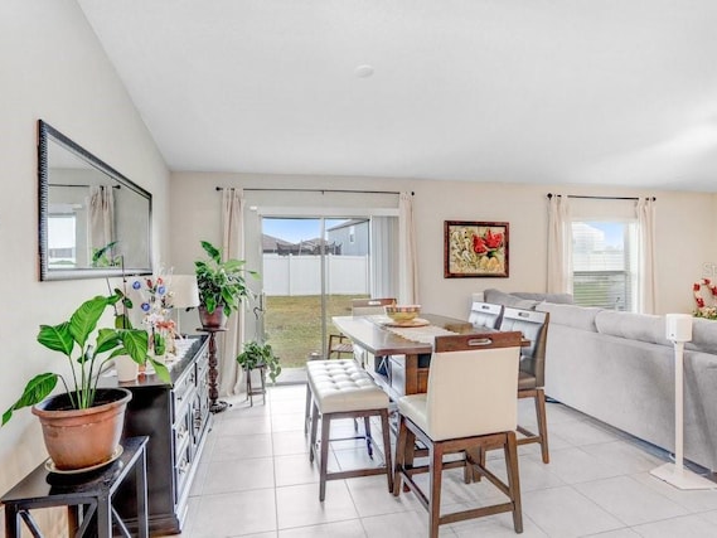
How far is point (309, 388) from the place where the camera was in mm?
3203

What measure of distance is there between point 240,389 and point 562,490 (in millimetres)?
3346

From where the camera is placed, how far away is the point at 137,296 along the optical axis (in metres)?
2.82

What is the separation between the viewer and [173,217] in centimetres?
471

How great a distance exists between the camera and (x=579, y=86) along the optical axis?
3167 millimetres

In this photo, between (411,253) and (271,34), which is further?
(411,253)

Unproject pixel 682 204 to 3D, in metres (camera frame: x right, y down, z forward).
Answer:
(4.62, -0.92, 5.99)

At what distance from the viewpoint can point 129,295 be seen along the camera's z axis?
2812 millimetres

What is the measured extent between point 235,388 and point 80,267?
2779 mm

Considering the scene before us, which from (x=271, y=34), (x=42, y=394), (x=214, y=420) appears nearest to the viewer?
(x=42, y=394)

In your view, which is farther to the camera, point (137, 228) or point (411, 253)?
point (411, 253)

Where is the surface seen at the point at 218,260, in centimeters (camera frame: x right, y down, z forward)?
(-135, -9, 423)

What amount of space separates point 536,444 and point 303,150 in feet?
10.8

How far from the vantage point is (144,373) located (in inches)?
90.3

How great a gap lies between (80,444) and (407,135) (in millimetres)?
3393

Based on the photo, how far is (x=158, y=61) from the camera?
2855mm

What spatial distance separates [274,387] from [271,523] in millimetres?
2593

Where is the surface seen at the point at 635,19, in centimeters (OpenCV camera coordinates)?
(158, -142, 240)

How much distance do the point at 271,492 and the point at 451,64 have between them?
2968mm

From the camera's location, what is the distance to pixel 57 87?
2073 mm

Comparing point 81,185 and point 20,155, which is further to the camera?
point 81,185

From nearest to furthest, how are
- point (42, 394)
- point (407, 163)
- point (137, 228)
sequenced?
1. point (42, 394)
2. point (137, 228)
3. point (407, 163)

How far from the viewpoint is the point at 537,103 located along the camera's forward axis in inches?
137
